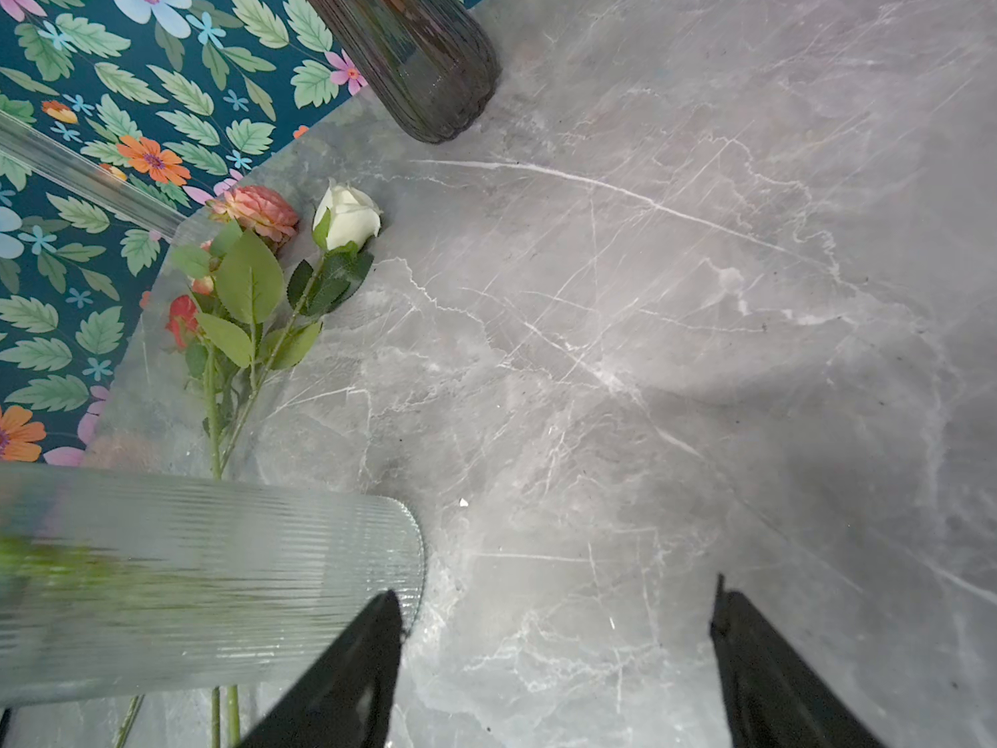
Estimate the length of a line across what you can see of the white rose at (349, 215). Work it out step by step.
Real size ≈ 5.1 cm
Edge pixels: (333, 249), (362, 191)
Apparent size = sqrt((362 - 333)^2 + (249 - 191)^2) = 65 px
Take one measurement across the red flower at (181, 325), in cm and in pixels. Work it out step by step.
Real size ≈ 5.1 cm
Edge pixels: (181, 295), (181, 349)
Apparent size = 349 - 295 = 54 px
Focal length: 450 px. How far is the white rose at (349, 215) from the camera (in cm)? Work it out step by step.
Depth = focal length * real size / apparent size = 450 * 5.1 / 65 = 35.3 cm
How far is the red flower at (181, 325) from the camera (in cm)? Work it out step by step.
Depth = focal length * real size / apparent size = 450 * 5.1 / 54 = 42.5 cm
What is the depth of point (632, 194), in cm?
26.4
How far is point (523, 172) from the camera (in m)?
0.33
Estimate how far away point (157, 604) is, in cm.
16.4
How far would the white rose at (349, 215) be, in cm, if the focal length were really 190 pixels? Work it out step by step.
Depth = focal length * real size / apparent size = 190 * 5.1 / 65 = 14.9 cm
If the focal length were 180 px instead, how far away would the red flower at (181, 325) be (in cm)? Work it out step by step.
Depth = focal length * real size / apparent size = 180 * 5.1 / 54 = 17.0 cm
